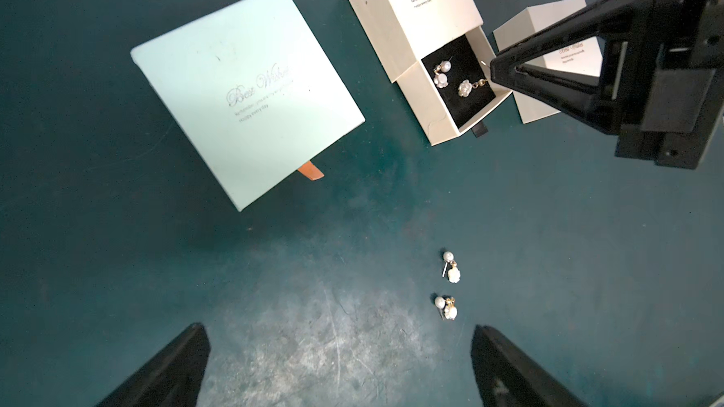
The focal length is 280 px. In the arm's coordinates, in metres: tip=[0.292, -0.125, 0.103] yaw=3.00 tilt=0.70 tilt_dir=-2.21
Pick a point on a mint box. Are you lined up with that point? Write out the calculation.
Mint box: at (245, 94)
Where the gripper would land if it went straight down: (290, 290)
Error right in the picture ~ -0.034 m
Error up in the picture ~ 0.102 m
Picture right, in the arm's axes = (cos(yaw), sin(yaw)) = (cos(3.00), sin(3.00)) = (-0.990, 0.141)
Picture up, in the arm's axes = (-sin(yaw), cos(yaw)) = (-0.141, -0.990)
Move = error right * picture right + error up * picture up = -0.034 * (-0.990, 0.141) + 0.102 * (-0.141, -0.990) = (0.019, -0.106) m
Target = tip + move = (0.292, -0.125) + (0.019, -0.106) = (0.311, -0.231) m
Distance to move = sqrt(0.019**2 + (-0.106)**2) = 0.108 m
Lined up (within 0.02 m)? 0.108 >= 0.02, so no
